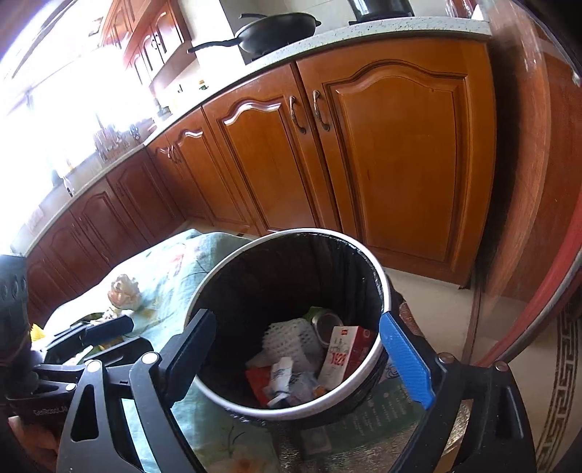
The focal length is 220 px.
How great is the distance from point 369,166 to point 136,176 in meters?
1.515

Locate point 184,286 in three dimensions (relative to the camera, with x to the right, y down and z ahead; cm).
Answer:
(-15.5, 5.1, 28.4)

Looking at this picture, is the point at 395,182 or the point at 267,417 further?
the point at 395,182

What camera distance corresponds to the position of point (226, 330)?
0.805ft

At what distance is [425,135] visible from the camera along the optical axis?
0.387 m

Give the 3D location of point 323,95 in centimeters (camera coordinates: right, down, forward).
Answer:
(6.7, -37.5, 45.2)

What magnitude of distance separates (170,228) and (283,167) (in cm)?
124.4

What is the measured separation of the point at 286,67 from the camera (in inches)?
16.85

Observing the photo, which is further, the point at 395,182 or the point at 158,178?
the point at 158,178

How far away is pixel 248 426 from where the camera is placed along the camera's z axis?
0.566 ft

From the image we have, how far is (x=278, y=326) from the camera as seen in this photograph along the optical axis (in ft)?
0.878

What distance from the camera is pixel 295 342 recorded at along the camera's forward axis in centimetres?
24.0

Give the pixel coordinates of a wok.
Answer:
(276, 32)

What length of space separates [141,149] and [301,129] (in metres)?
1.340

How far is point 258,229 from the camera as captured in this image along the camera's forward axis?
42.16 inches

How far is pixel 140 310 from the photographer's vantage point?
11.09 inches

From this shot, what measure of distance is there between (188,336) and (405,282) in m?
0.774

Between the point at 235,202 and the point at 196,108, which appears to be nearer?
the point at 196,108
